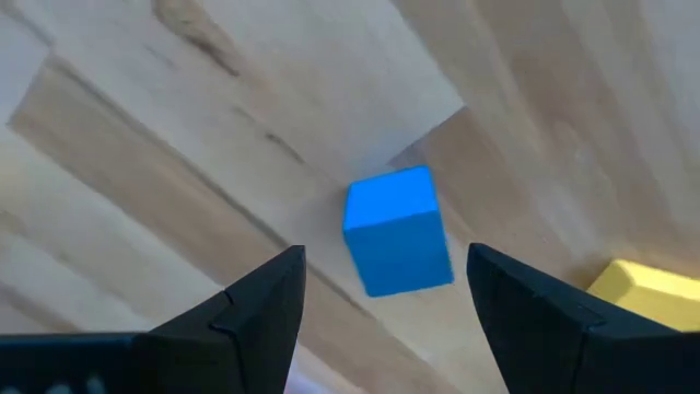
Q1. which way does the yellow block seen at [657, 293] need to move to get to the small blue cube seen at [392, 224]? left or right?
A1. left

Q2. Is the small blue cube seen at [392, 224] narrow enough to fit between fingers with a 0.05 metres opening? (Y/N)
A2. Y

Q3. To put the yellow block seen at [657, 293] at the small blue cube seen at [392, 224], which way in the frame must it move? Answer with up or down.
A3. up

